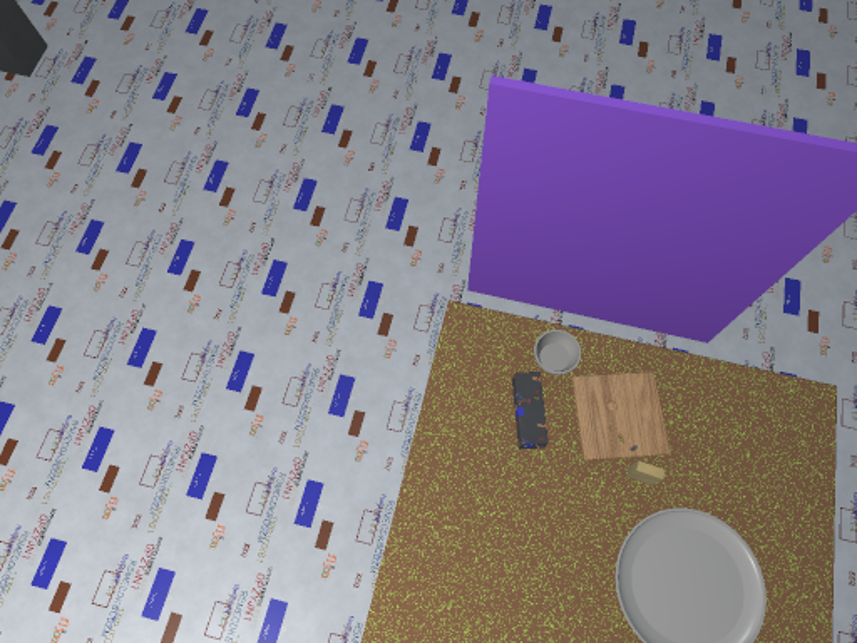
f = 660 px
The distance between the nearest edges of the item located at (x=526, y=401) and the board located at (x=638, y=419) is 6.5 centimeters.
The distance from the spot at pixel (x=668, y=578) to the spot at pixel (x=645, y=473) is 17.7 centimeters.
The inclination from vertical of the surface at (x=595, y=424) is 90 deg.
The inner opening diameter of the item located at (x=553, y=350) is 7.8 centimeters.
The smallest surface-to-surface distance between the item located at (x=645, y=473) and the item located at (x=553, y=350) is 19.0 centimeters.
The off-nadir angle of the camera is 22 deg.
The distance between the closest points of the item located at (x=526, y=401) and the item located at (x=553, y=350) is 1.1 centimeters.
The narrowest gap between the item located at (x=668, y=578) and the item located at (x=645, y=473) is 4.5 centimeters.
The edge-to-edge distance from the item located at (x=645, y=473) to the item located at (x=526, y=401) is 14.7 centimeters.
